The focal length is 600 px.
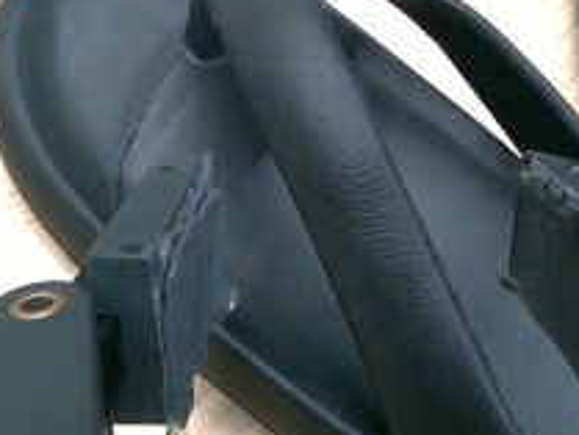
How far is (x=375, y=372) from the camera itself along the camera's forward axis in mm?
133

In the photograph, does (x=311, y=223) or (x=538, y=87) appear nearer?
(x=311, y=223)

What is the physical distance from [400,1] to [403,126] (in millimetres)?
38

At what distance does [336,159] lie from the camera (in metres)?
0.130

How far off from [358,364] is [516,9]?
17.8 centimetres

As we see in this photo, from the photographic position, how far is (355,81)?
135mm

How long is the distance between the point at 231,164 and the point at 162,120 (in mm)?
24

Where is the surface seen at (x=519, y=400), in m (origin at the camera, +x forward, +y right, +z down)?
(0.156, 0.060, 0.047)

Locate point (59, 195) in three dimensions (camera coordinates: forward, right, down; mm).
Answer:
(155, -59, -6)

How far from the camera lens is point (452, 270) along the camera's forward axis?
16.9cm

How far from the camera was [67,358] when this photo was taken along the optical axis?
63 mm

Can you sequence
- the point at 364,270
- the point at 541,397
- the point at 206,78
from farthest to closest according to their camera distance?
the point at 206,78, the point at 541,397, the point at 364,270

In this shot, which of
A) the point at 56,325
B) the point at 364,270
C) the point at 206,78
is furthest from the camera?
the point at 206,78

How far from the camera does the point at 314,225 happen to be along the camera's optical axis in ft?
0.437

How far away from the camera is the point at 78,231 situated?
0.505ft

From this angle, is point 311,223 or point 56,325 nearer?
point 56,325

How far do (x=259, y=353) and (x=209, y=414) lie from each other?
0.092 feet

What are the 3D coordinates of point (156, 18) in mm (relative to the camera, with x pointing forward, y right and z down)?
(188, -42, -63)

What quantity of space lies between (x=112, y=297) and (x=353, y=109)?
0.249ft

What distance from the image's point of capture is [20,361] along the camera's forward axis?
6.2cm

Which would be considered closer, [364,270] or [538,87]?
[364,270]

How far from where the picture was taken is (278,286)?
15.4cm
